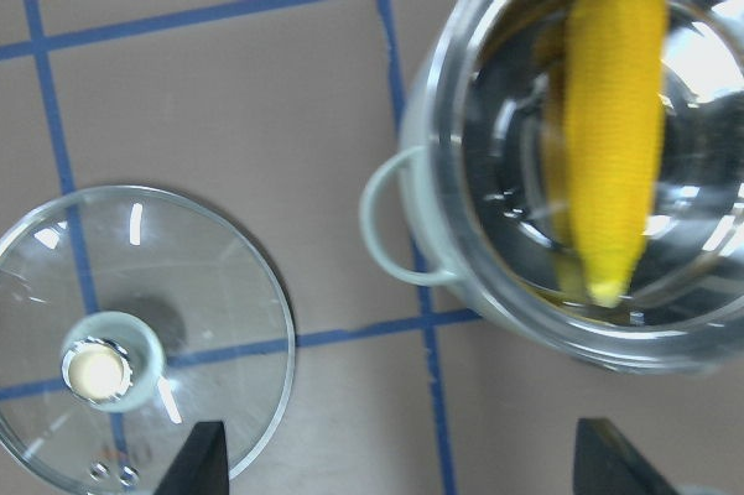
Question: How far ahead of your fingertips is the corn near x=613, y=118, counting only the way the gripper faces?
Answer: Around 17.6 cm to go.

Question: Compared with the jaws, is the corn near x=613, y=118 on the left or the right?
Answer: right

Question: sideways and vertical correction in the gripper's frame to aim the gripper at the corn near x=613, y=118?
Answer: Shift 12.1 cm to the right and 10.0 cm up.

